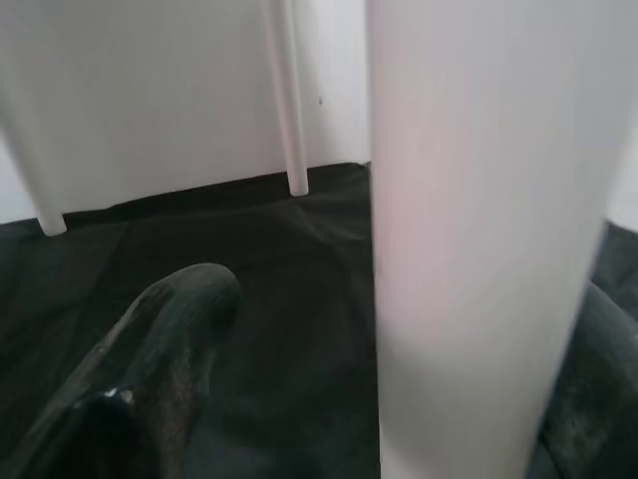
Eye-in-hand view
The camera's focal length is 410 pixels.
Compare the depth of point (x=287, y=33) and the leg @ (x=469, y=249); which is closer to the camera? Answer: leg @ (x=469, y=249)
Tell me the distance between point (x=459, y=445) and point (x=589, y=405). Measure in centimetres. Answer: 2.2
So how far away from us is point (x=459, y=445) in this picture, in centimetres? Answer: 7.0
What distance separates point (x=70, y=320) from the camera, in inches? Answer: 12.6
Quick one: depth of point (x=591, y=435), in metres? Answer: 0.060
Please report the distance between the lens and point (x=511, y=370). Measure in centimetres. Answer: 6.4
